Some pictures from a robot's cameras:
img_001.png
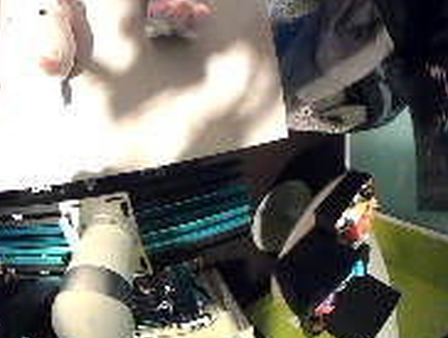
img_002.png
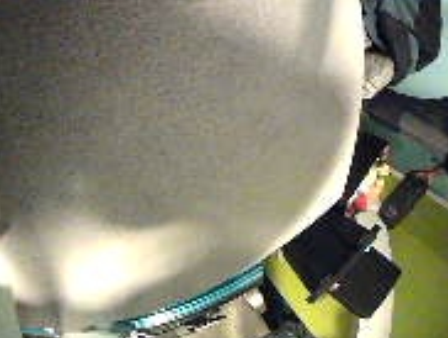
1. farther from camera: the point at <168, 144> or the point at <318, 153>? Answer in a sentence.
The point at <318, 153> lies farther out.
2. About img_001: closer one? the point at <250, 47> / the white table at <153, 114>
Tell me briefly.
The white table at <153, 114>, by the look of it.
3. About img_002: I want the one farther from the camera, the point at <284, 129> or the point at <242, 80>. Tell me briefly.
Probably the point at <284, 129>.
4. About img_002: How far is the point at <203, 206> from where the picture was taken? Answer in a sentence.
That's 83 mm.
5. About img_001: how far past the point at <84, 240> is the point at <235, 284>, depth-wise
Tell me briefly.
About 1282 mm further away.
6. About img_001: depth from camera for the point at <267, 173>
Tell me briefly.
1347 mm or so.
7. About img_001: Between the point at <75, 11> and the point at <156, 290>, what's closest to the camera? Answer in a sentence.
The point at <75, 11> is closer.
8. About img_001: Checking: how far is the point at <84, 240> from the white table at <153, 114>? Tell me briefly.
Close to 221 mm.
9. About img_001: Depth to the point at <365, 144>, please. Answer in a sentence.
That's 1612 mm.
